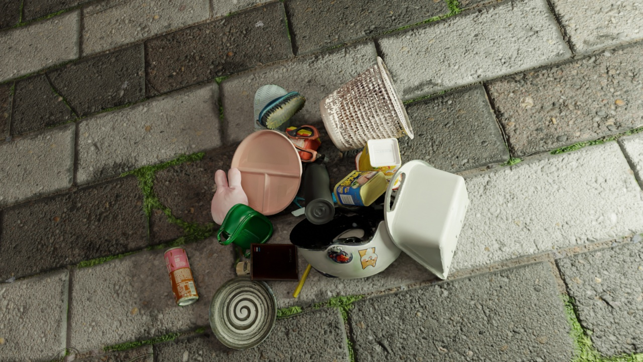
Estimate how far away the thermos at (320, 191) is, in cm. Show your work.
Edge pixels: (319, 157), (324, 224)
Real span parallel to the image plane ≈ 16.5 cm
Span in pixels = √((324 - 319)² + (224 - 157)²) = 67 px
Focal length ≈ 460 px
Distance = focal length × real span / span in pixels = 460 × 16.5 / 67 = 113.3 cm
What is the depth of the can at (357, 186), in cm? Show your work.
Edge pixels: (334, 187), (386, 189)
Real span parallel to the image plane ≈ 12.3 cm
Span in pixels = √((386 - 334)² + (189 - 187)²) = 52 px
Distance = focal length × real span / span in pixels = 460 × 12.3 / 52 = 108.8 cm
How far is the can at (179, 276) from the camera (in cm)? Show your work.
Edge pixels: (173, 247), (188, 305)
Real span parallel to the image plane ≈ 15.6 cm
Span in pixels = √((188 - 173)² + (305 - 247)²) = 60 px
Distance = focal length × real span / span in pixels = 460 × 15.6 / 60 = 119.6 cm
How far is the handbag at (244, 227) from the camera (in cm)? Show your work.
Edge pixels: (225, 215), (269, 238)
Real span parallel to the image plane ≈ 12.7 cm
Span in pixels = √((269 - 225)² + (238 - 215)²) = 50 px
Distance = focal length × real span / span in pixels = 460 × 12.7 / 50 = 116.8 cm
